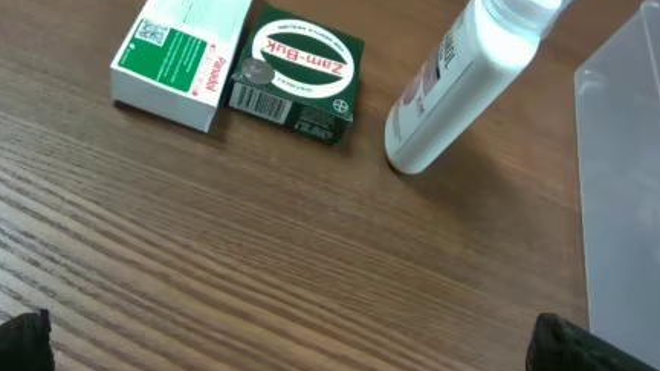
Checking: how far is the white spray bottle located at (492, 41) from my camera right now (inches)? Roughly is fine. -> From the viewpoint of this photo, the white spray bottle located at (492, 41) is 8in away.
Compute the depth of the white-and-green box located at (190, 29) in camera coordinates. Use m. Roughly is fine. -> The camera is separated from the white-and-green box located at (190, 29) by 0.24m.
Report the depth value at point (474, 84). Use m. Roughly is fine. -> Point (474, 84) appears at a camera distance of 0.21m.
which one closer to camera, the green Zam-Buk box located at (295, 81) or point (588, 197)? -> Looking at the green Zam-Buk box located at (295, 81) and point (588, 197), what sits nearer the lens is the green Zam-Buk box located at (295, 81).
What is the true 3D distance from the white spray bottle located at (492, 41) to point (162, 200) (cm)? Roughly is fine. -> The white spray bottle located at (492, 41) and point (162, 200) are 16cm apart.
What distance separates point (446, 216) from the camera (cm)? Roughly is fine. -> The distance from the camera to point (446, 216) is 28cm.
